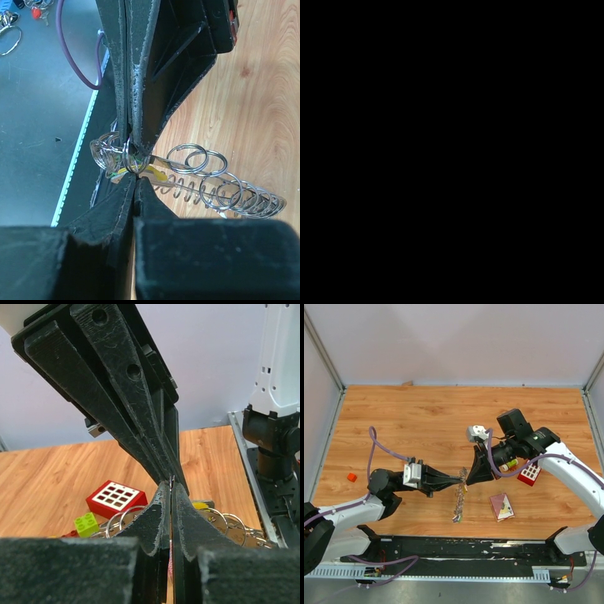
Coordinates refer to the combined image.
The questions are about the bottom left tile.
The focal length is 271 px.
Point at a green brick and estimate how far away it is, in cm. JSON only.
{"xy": [86, 522], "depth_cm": 43.4}
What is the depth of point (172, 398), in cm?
21.3
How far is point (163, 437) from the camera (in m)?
0.167
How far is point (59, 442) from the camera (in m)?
0.856
